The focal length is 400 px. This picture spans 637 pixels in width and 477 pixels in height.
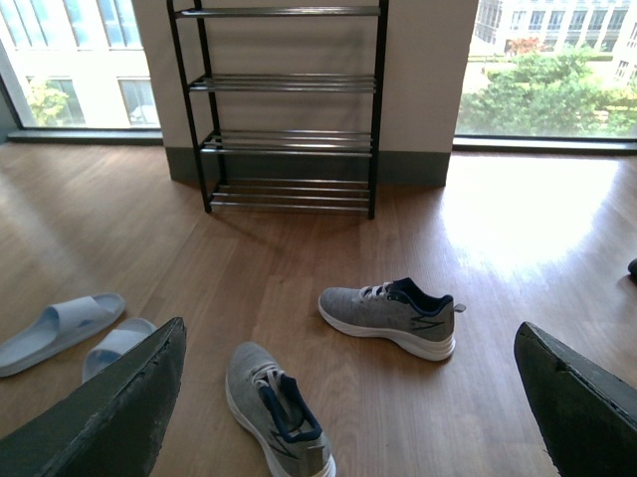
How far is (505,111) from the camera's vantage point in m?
1.593

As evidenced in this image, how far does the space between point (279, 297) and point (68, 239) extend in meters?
0.624

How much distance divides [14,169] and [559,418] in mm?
1833

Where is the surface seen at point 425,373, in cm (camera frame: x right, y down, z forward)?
(18.9, 23.1, 70.1)

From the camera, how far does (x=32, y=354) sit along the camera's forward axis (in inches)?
27.84

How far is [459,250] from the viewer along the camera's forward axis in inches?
39.89

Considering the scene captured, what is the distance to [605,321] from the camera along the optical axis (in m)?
0.799

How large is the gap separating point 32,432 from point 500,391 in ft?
2.418

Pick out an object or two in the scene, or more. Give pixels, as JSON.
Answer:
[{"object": "shoe rack", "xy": [290, 83]}]

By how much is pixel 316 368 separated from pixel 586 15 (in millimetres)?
1562

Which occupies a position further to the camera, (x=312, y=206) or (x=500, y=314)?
(x=312, y=206)

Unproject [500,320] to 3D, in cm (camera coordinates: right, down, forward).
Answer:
(36.9, 15.8, 80.3)

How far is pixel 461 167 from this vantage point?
1483mm

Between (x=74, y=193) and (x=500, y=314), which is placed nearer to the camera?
(x=500, y=314)

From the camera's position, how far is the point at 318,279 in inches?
35.90

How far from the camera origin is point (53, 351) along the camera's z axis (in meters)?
0.726

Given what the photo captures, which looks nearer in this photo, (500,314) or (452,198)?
(500,314)

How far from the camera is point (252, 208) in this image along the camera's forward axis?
120.2 centimetres
